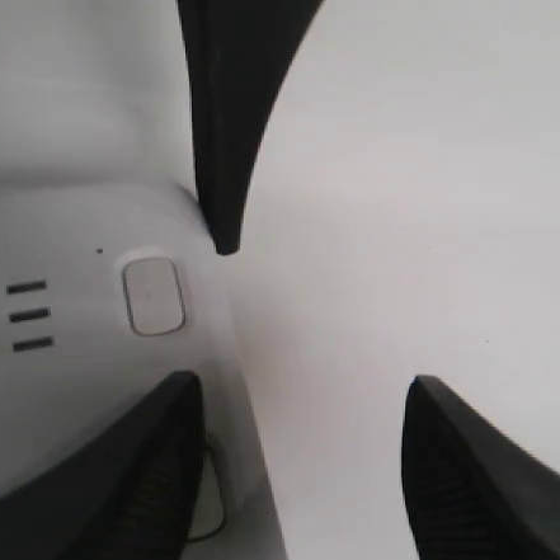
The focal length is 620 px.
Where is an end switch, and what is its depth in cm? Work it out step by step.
Pixel: (153, 295)
Edge pixels: (146, 258), (161, 334)
Size in pixels = sqrt((161 - 146)^2 + (334 - 258)^2) = 77 px
Physical size ≈ 1.7 cm
Distance = focal length * physical size / size in pixels = 620 * 1.7 / 77 = 13.7 cm
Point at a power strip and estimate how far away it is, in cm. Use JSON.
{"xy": [42, 241], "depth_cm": 12.7}
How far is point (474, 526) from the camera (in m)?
0.083
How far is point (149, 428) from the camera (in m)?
0.093
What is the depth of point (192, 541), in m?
0.113
